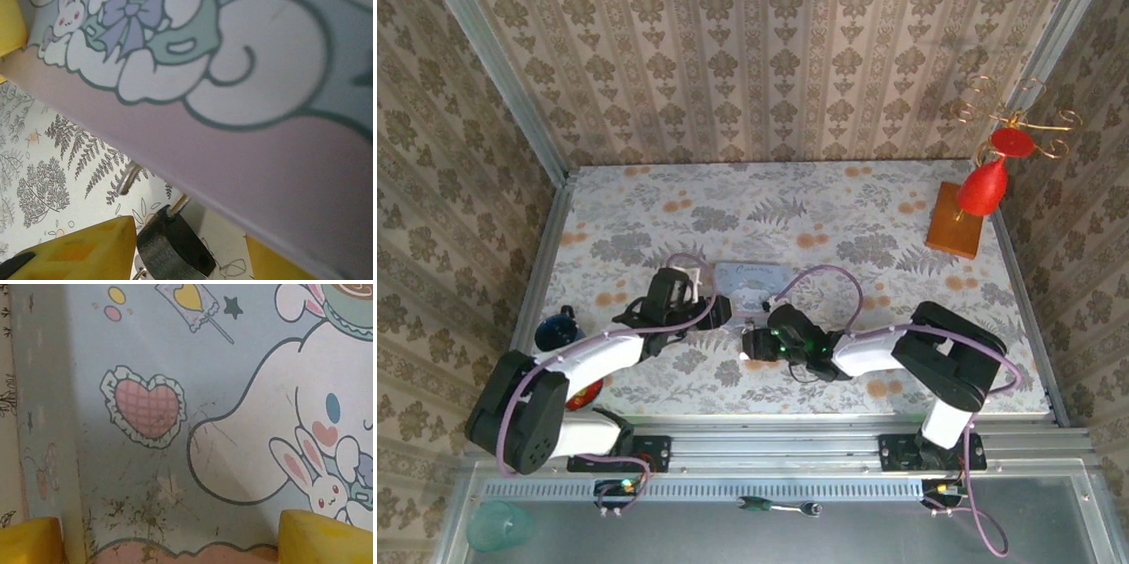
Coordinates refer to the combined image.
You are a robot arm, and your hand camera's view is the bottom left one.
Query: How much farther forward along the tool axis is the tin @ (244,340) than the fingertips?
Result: 32 mm
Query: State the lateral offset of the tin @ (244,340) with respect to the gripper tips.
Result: 19 mm right
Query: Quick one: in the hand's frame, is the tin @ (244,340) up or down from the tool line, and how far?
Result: 35 mm up
